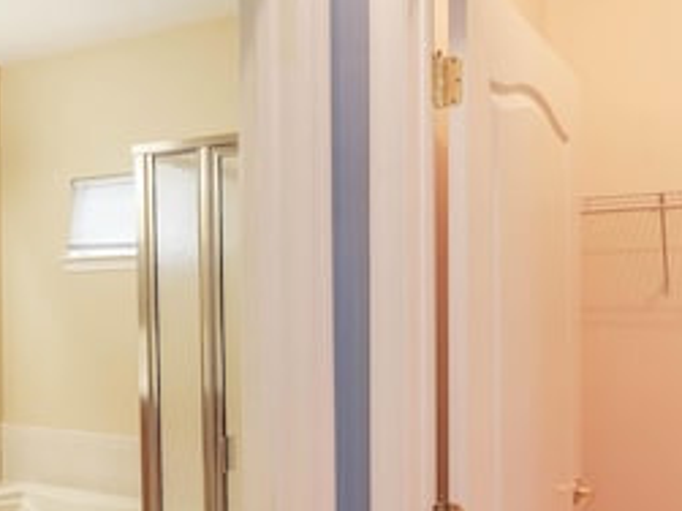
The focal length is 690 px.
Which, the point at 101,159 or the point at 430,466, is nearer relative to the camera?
the point at 430,466

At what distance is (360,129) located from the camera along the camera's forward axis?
1101mm

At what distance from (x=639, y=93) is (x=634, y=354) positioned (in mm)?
916

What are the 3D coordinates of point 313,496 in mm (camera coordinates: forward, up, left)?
(1021, -364, 36)

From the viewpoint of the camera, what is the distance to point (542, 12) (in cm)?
251

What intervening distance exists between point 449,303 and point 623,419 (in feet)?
5.06

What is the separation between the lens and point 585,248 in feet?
8.11

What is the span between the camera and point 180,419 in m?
2.14

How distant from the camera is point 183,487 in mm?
2133

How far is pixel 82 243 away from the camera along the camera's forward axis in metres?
3.54

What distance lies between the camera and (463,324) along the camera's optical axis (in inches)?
45.2

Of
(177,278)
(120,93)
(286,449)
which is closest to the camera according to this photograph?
(286,449)

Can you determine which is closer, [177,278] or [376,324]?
[376,324]

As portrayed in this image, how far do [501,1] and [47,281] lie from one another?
116 inches

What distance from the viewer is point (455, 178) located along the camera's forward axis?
1.17m

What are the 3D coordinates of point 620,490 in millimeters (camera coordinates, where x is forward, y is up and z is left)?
(2344, -846, -1011)

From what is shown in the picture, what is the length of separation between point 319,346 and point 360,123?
353 millimetres

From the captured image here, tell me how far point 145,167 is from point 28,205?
5.86ft

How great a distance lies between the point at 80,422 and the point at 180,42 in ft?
6.16

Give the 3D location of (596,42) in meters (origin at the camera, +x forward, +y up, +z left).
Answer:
(2.47, 0.75, -0.92)

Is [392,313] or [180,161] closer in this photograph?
[392,313]

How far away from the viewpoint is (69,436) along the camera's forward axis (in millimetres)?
3477

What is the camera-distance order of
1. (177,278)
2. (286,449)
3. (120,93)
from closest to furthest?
(286,449), (177,278), (120,93)
